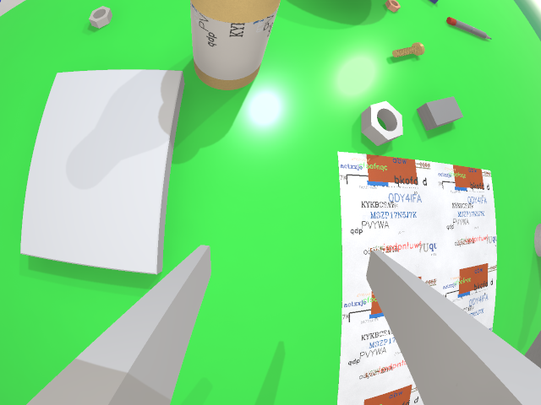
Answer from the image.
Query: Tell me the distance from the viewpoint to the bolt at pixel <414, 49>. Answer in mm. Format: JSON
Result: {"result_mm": 240}
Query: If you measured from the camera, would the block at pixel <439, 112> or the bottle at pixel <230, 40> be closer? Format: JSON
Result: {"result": "bottle"}
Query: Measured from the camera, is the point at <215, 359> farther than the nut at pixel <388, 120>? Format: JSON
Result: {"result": false}
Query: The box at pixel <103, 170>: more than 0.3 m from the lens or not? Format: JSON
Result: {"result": false}
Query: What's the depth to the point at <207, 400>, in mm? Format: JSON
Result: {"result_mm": 168}
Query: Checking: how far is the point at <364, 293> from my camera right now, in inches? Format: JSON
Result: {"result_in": 8.0}
